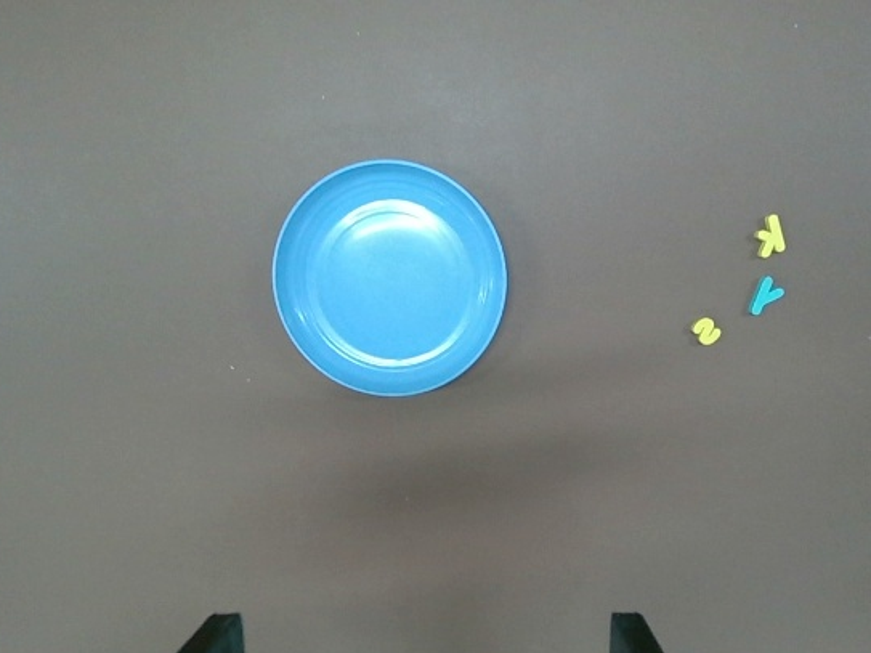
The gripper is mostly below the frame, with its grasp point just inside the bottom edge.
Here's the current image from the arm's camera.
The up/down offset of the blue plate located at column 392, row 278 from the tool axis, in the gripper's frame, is 12.8 centimeters up.
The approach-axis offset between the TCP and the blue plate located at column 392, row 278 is 39.1 centimeters.
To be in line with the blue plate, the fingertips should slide 5.7 centimeters to the left.
